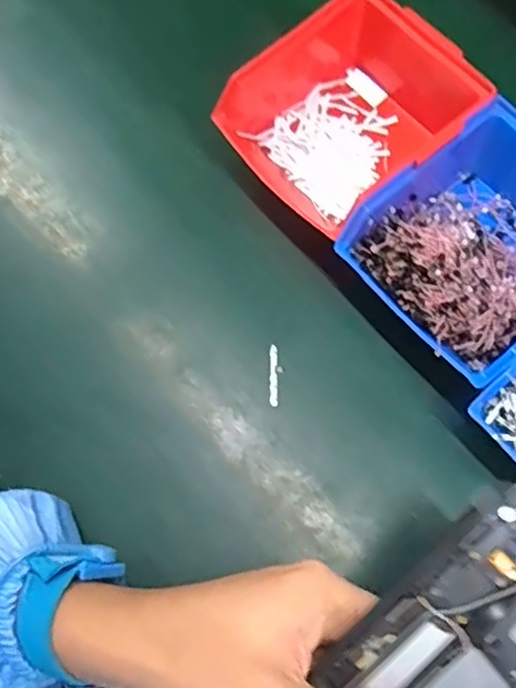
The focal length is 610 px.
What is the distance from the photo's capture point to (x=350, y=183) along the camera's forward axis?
41.4cm

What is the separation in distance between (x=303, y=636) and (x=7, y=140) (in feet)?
1.254

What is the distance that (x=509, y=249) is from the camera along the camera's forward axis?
0.396 m

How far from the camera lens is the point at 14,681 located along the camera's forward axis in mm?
269

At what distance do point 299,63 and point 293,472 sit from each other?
0.281 metres

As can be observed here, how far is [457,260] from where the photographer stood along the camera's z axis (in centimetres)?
36.6

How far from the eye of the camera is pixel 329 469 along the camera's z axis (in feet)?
1.179

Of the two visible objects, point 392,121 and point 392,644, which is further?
point 392,121

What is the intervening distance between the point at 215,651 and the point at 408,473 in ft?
0.546

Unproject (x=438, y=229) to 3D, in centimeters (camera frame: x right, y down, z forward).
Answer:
(11.1, -6.9, 37.6)

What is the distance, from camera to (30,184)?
42.6 cm

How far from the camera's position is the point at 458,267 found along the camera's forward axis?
0.363m

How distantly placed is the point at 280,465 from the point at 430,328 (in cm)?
11.9

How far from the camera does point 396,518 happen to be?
350mm

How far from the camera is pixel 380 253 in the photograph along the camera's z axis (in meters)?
0.366

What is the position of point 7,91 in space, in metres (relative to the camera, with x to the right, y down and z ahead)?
(-0.184, -0.186, 0.468)

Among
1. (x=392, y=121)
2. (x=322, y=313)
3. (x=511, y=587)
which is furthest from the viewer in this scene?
(x=392, y=121)

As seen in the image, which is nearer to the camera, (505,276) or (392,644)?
(392,644)

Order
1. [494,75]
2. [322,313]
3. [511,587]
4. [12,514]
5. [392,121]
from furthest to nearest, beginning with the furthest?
[494,75], [392,121], [322,313], [12,514], [511,587]

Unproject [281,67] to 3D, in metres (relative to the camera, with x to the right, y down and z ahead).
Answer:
(0.017, -0.190, 0.434)

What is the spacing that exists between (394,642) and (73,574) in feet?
0.454

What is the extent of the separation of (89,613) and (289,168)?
29.9 centimetres

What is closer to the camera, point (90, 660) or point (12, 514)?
point (90, 660)
